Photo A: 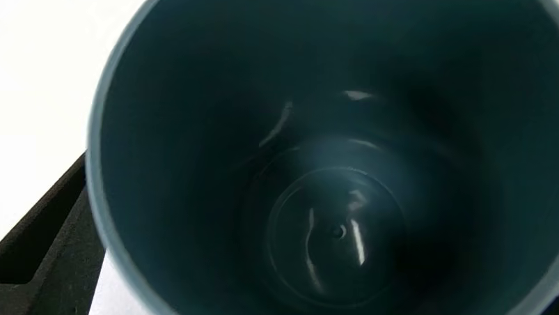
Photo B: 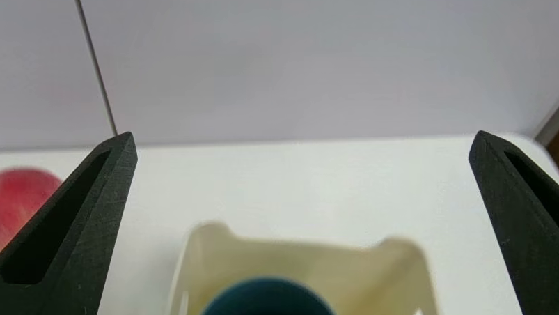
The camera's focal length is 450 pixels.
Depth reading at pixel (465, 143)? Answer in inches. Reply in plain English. I'd say 18.6 in.
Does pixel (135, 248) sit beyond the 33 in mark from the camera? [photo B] No.
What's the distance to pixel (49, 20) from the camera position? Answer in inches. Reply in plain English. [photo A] Around 8.6 in.
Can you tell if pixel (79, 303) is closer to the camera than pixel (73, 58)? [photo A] Yes.
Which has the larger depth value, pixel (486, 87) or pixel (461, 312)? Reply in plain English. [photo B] Farther: pixel (486, 87)
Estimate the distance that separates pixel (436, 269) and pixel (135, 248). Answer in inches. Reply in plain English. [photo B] Around 9.7 in, point to point.
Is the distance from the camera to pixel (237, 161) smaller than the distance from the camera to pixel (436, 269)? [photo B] No.
